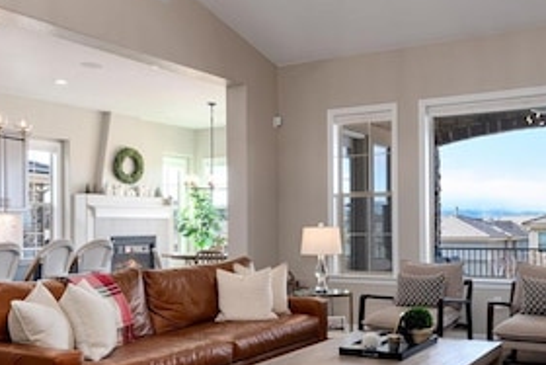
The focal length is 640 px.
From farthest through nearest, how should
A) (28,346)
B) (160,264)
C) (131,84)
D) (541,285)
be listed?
(160,264) > (131,84) > (541,285) > (28,346)

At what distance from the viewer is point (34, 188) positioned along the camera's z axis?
31.2 feet

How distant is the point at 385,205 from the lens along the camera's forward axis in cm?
674

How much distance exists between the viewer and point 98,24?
5375 mm

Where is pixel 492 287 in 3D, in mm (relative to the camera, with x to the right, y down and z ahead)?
(2163, 1035, 5986)

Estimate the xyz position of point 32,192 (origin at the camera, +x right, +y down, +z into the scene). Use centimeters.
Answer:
(-335, 17, 948)

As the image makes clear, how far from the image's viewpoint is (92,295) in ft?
12.4

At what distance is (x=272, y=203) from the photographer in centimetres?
725

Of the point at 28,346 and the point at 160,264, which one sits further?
the point at 160,264

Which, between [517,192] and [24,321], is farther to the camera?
[517,192]

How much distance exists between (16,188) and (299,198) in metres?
3.91

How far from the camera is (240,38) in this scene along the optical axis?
6940mm

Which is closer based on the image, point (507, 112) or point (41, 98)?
point (507, 112)

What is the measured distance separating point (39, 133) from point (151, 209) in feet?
6.94

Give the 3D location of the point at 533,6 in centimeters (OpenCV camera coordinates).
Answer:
(232, -156, 553)

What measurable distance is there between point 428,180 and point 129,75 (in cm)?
395

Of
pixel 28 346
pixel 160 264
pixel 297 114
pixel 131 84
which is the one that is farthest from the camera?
pixel 160 264

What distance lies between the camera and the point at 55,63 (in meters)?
7.70

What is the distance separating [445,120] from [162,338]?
3731 millimetres

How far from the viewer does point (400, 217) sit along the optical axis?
652 centimetres

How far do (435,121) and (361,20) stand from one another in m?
1.27

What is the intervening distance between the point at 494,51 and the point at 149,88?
465cm

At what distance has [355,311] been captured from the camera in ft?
22.3
